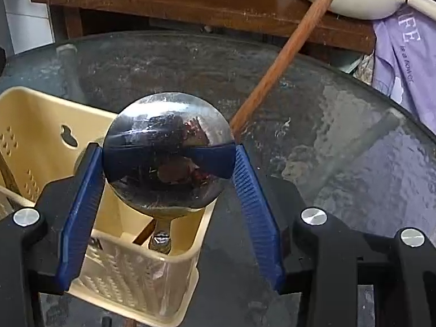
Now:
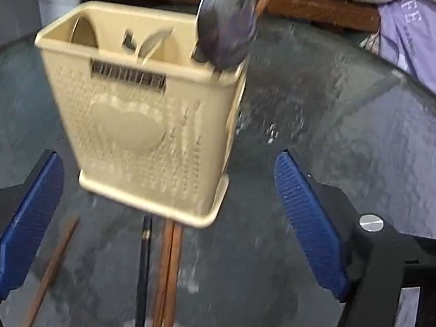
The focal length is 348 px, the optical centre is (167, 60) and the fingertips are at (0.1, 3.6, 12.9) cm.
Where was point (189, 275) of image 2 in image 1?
out of view
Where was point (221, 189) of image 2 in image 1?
[191, 284]
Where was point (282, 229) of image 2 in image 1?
[255, 310]
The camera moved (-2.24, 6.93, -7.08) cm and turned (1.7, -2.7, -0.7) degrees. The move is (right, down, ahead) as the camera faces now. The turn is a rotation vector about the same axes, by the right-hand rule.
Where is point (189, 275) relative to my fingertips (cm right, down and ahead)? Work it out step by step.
Same point in image 1: out of view, so can't triangulate
Depth: about 23.3 cm
Right of the camera: about 1.7 cm
Down from the camera: about 16.7 cm
From the fingertips = (right, down, depth) - fingertips = (1.7, 16.7, 23.3) - (0.1, 3.6, 12.9) = (1.6, 13.1, 10.4) cm
Between the fingers? no
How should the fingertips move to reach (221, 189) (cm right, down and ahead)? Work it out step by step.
Same point in image 1: (191, 284)
Lens distortion: too large to triangulate
Depth: about 30.1 cm
Right of the camera: about 5.0 cm
Down from the camera: about 11.8 cm
From the fingertips = (right, down, depth) - fingertips = (5.0, 11.8, 30.1) - (0.1, 3.6, 12.9) = (4.9, 8.2, 17.2) cm
Between the fingers? no
